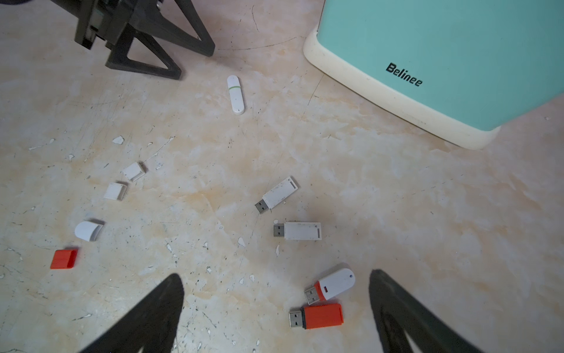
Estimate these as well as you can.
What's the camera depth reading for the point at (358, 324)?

0.201 m.

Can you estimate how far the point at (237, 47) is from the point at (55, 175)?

0.288 m.

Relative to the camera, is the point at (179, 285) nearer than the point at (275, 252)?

Yes.

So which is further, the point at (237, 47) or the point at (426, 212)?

The point at (237, 47).

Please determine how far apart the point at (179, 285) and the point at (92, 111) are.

0.292 m.

